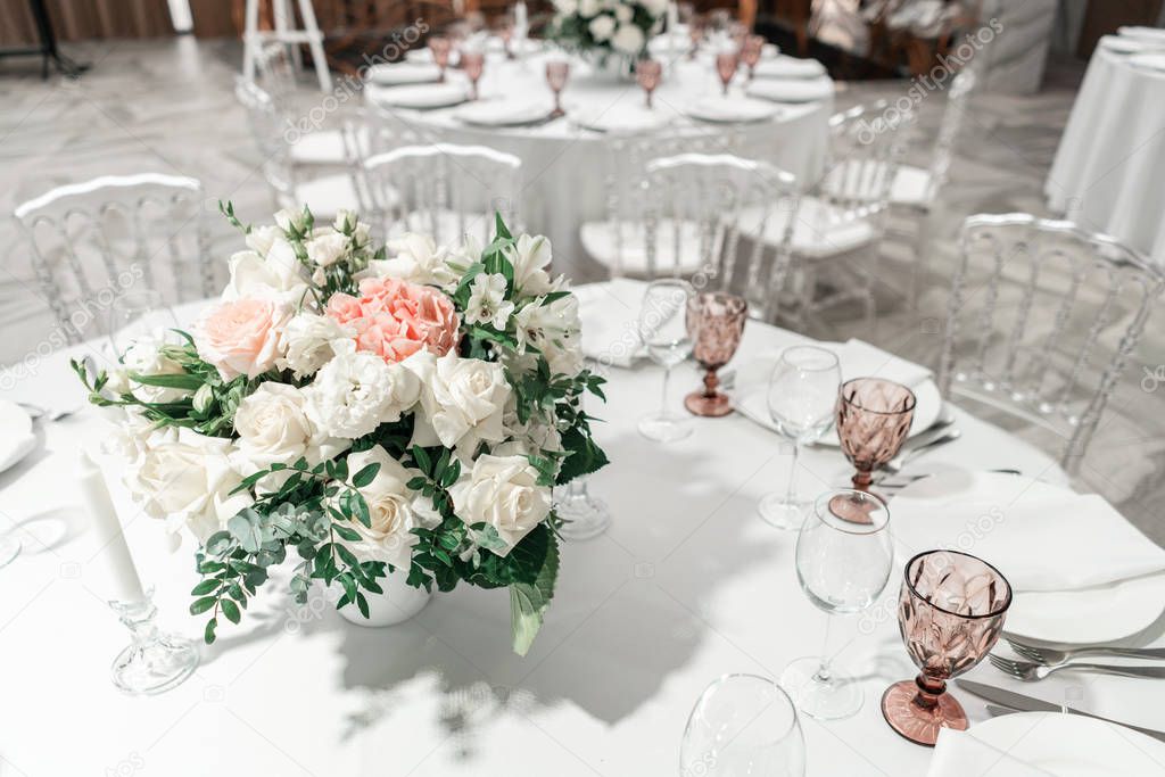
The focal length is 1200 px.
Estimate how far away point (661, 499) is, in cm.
160.9
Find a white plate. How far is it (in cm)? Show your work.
Location: (730, 109)
Edge pixels: (684, 107), (779, 110)
Size in the image = √((779 − 684)² + (110 − 107)²) = 95 px
True size ≈ 26.4 cm
Depth = focal length × true size / size in the image = 1200 × 26.4 / 95 = 333.5 cm
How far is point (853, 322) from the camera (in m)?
3.66
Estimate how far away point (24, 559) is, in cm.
149.0
